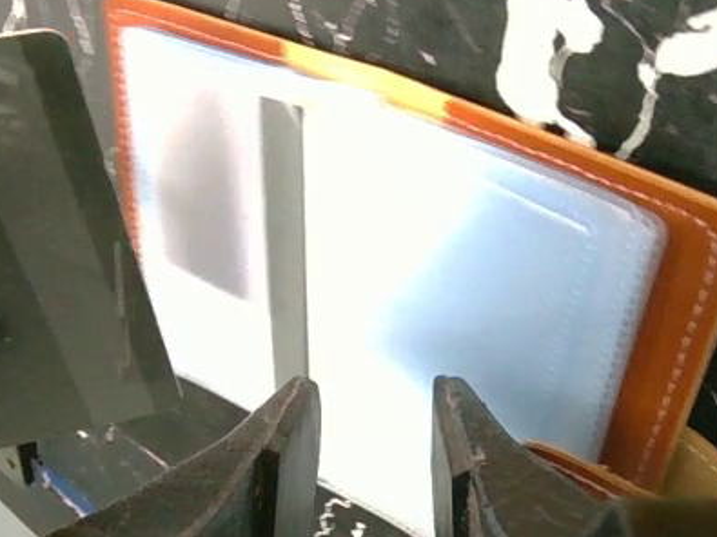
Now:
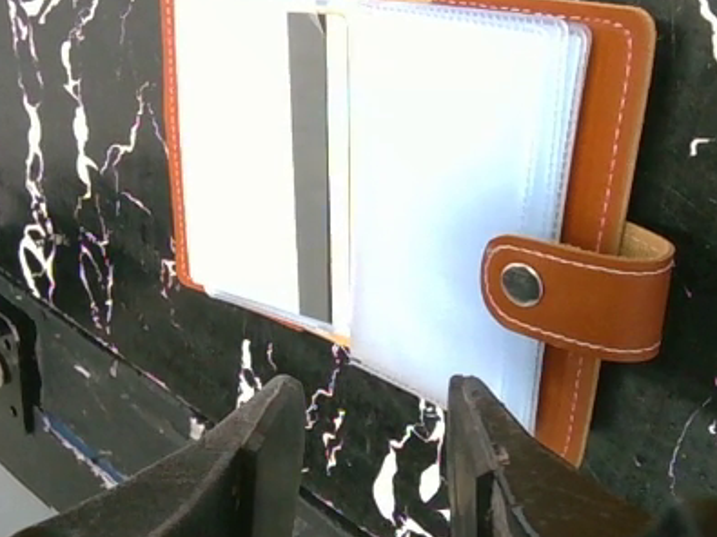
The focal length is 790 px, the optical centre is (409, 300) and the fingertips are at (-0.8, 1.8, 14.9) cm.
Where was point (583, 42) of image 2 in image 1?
[651, 236]
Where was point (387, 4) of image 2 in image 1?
[387, 111]
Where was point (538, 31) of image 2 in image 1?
[591, 206]
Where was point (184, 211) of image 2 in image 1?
[155, 301]
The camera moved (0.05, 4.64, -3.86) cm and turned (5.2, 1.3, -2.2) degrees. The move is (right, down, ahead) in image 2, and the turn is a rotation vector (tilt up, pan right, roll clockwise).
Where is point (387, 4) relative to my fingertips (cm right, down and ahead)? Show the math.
In image 1: (387, 111)
Lens distortion: small
Corrected for the turn = (387, 111) rotated by (-5.2, -1.3, 2.2) degrees = (375, 184)
Disparity in y = 184 - 4 = 180 px
Pixels from centre = 184 - 300 = -116 px
Depth = (focal length * move down - pixels from centre * move ahead) / disparity = (790 * 4.64 - (-116) * (-3.86)) / 180 = (3665.6 - 447.76) / 180 = 3217.84 / 180 = 17.9 cm
Right of the camera = (x - centre x) * depth / focal length = (387 - 409) * 17.9 / 790 = -0.5 cm
Down from the camera = (y - centre y) * depth / focal length = (4 - 300) * 17.9 / 790 = -6.7 cm
From the fingertips = (right, down, depth) - fingertips = (-0.5, -6.7, 17.9) - (-0.8, 1.8, 14.9) = (0.3, -8.5, 3.0) cm
If I closed now, would that point be between the fingertips? no
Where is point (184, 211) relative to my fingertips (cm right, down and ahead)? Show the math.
In image 1: (155, 301)
Lens distortion: small
Corrected for the turn = (155, 301) rotated by (-5.2, -1.3, 2.2) degrees = (133, 363)
Disparity in y = 363 - 211 = 152 px
Pixels from centre = 363 - 300 = 63 px
Depth = (focal length * move down - pixels from centre * move ahead) / disparity = (790 * 4.64 - 63 * (-3.86)) / 152 = (3665.6 - (-243.18)) / 152 = 3908.78 / 152 = 25.7 cm
Right of the camera = (x - centre x) * depth / focal length = (184 - 409) * 25.7 / 790 = -7.3 cm
Down from the camera = (y - centre y) * depth / focal length = (211 - 300) * 25.7 / 790 = -2.9 cm
From the fingertips = (right, down, depth) - fingertips = (-7.3, -2.9, 25.7) - (-0.8, 1.8, 14.9) = (-6.5, -4.7, 10.8) cm
If I closed now, would that point be between the fingertips? no
